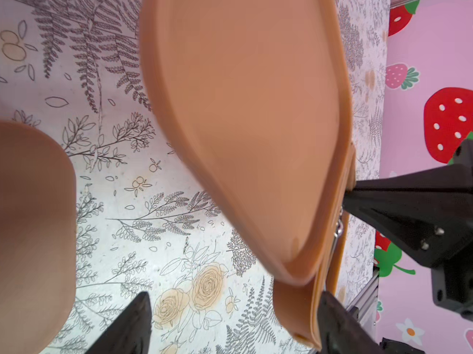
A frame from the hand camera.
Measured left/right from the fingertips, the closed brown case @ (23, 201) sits 3.7 in to the left.
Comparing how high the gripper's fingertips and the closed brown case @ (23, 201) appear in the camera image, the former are lower.
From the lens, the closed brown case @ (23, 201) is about 4.1 in away.
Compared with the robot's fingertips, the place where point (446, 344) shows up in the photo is lower.
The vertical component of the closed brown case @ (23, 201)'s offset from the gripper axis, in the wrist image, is 1.1 in up.
